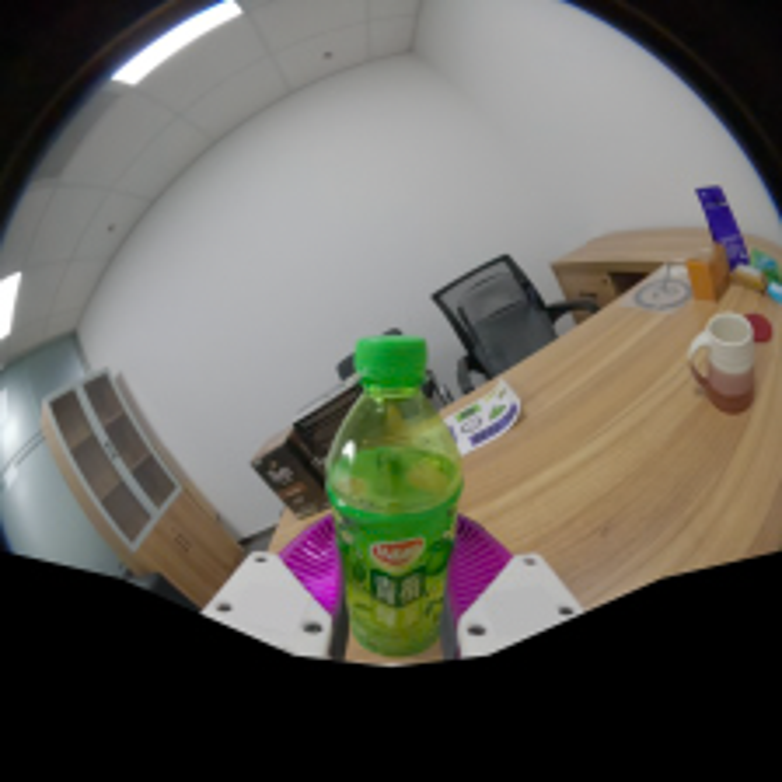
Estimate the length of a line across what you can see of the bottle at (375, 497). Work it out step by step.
True size: about 4.4 cm
Endpoints: (329, 497), (459, 497)
Size in the image = 459 - 329 = 130 px
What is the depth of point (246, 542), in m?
2.116
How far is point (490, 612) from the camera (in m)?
0.063
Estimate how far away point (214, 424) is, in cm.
178.7
